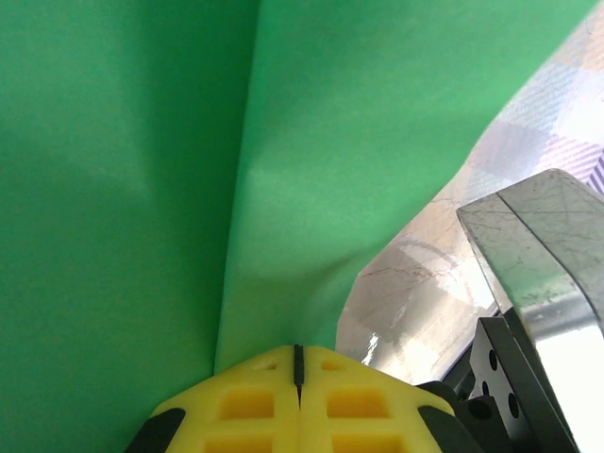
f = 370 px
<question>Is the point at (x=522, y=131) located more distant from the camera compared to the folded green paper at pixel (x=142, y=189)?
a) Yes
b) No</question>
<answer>a)</answer>
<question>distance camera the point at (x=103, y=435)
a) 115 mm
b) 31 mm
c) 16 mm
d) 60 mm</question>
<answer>d)</answer>
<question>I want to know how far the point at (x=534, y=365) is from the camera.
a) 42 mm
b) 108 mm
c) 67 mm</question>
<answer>b)</answer>
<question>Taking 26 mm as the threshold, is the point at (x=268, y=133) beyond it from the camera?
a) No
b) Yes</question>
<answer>b)</answer>
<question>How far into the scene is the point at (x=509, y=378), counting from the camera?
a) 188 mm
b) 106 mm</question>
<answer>b)</answer>
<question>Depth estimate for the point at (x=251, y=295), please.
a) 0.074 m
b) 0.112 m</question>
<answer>a)</answer>
